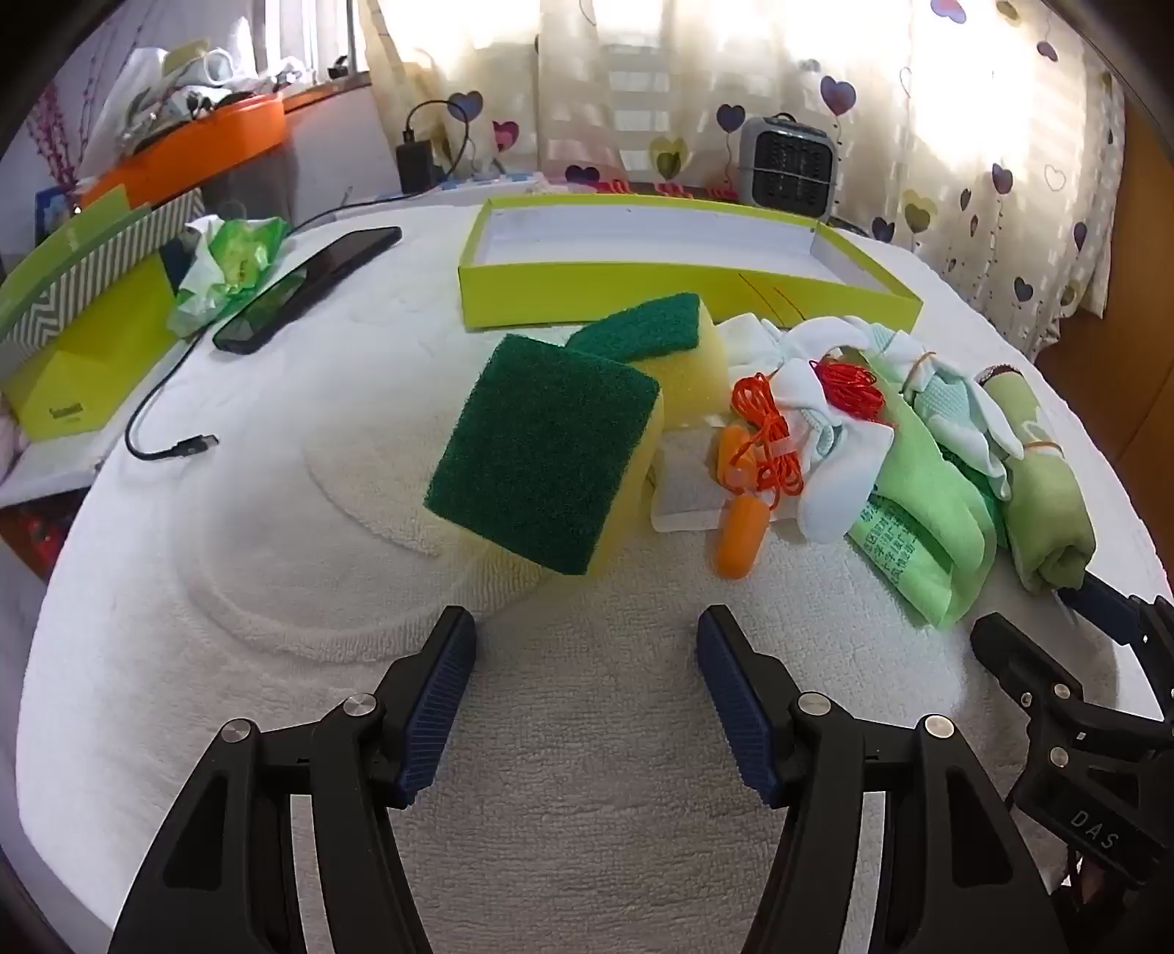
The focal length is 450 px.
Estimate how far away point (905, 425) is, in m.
0.132
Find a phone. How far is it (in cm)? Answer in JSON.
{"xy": [283, 303], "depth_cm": 23.9}
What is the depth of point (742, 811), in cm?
8.9
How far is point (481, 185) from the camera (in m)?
0.420
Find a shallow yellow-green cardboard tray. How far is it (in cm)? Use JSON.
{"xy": [511, 293], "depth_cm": 20.3}
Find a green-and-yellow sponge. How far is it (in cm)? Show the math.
Location: (544, 465)
Edges: (510, 549), (596, 357)
Apparent size = √((596 − 510)² + (549 − 357)²) = 210 px
Actual size ≈ 5.4 cm
Depth = focal length × actual size ÷ apparent size = 450 × 5.4 ÷ 210 = 11.6 cm
